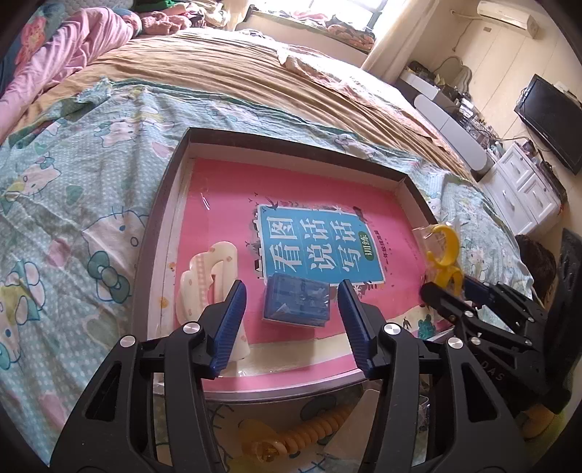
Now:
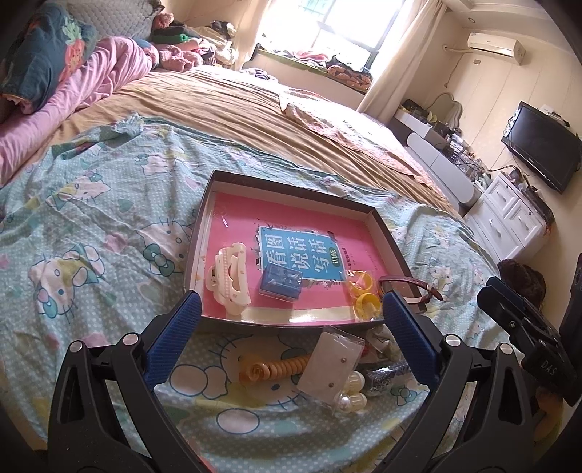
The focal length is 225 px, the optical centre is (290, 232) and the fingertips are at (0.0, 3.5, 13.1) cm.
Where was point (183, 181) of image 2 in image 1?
[148, 149]
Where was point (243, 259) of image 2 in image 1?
[233, 269]
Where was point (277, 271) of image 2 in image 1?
[290, 286]
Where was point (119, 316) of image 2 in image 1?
[66, 372]
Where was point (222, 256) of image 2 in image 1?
[196, 270]
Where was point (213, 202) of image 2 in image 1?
[189, 173]
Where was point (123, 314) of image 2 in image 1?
[70, 370]
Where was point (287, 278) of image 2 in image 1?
[307, 299]
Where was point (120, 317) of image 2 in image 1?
[68, 374]
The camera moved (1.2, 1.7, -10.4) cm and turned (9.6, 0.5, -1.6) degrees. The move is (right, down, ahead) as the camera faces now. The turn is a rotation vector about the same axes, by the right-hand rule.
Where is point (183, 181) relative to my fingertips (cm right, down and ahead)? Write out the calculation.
Same point in image 1: (148, 149)
Lens distortion: too large to triangulate
Estimated depth ≈ 31.0 cm
Right of the camera ≈ -16.5 cm
Down from the camera ≈ -7.8 cm
Offset = (right, down, depth) − fingertips = (-16.5, -7.8, 31.0) − (0.0, 3.5, 13.1) = (-16.5, -11.3, 17.9) cm
Would the fingertips close on that exact spot? no
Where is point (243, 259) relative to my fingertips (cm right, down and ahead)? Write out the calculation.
Same point in image 1: (233, 269)
Lens distortion: small
Corrected for the turn = (233, 269) rotated by (-9.6, -0.5, 1.6) degrees = (227, 308)
Parallax in y = 308 − 259 = 49 px
Pixels from centre = 308 − 232 = 76 px
Depth = (focal length × move down − pixels from centre × move ahead) / parallax = (225 × 1.7 − 76 × (-10.4)) / 49 = (382.5 − (-790.4)) / 49 = 1172.9 / 49 = 23.9 cm
Right of the camera ≈ -5.1 cm
Down from the camera ≈ 3.0 cm
Offset = (right, down, depth) − fingertips = (-5.1, 3.0, 23.9) − (0.0, 3.5, 13.1) = (-5.1, -0.5, 10.8) cm
Would the fingertips close on that exact spot? no
